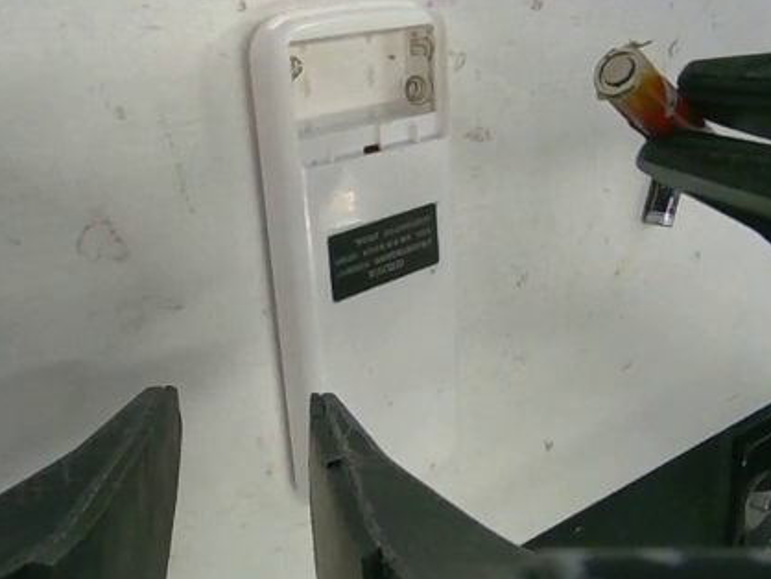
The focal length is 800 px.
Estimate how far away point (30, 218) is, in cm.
17.0
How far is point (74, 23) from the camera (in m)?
0.166
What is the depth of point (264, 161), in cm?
19.3
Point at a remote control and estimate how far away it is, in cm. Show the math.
Pixel: (355, 211)
Edges: (340, 3), (389, 441)
Apparent span = √((389 - 340)² + (441 - 3)²) = 441 px
Actual span ≈ 11.5 cm
Distance = focal length × actual span / apparent span = 800 × 11.5 / 441 = 20.9 cm
